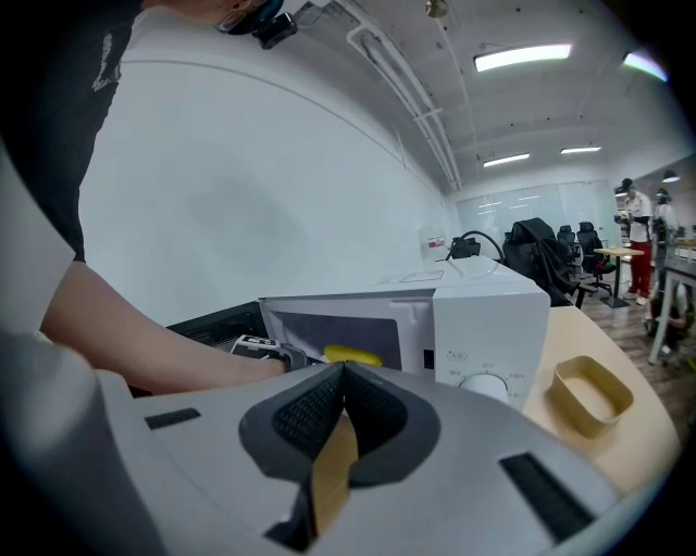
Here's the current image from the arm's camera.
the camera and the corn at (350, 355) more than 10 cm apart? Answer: Yes.
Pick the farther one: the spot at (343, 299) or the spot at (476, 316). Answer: The spot at (343, 299).
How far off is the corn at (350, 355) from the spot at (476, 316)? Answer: Around 25.7 cm.
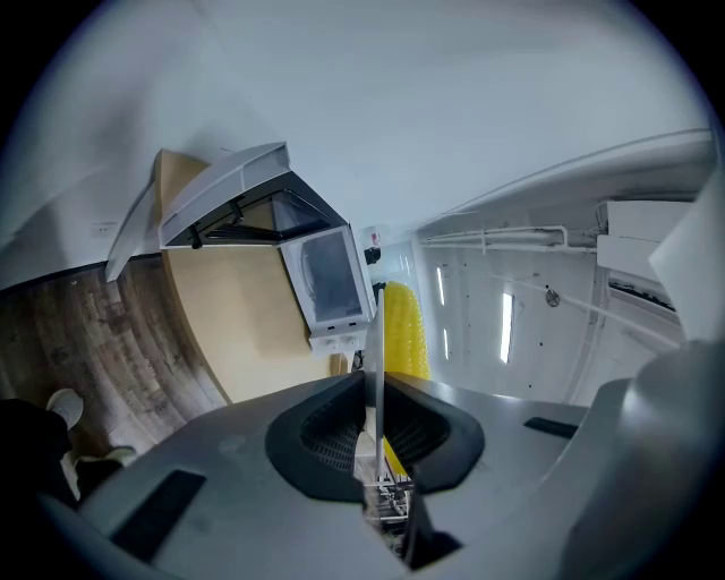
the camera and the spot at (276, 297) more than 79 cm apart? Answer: No.
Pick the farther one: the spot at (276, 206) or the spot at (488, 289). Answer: The spot at (488, 289).
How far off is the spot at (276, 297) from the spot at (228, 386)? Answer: Around 26.9 cm.
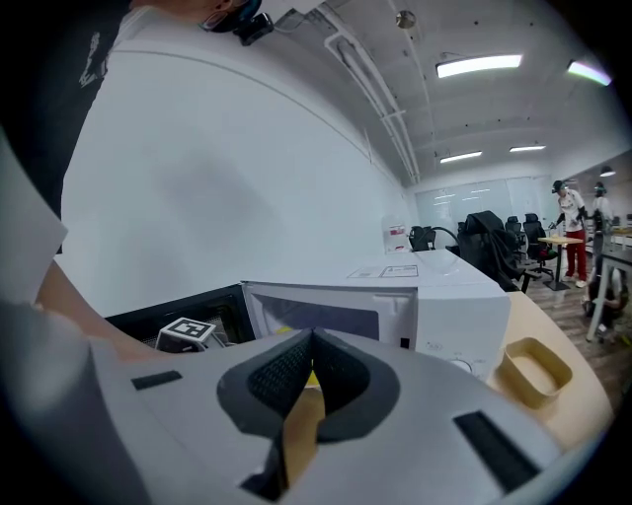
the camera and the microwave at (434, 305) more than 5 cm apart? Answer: Yes.
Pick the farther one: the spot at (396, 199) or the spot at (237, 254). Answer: The spot at (396, 199).
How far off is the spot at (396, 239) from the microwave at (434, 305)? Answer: Around 176.9 cm.
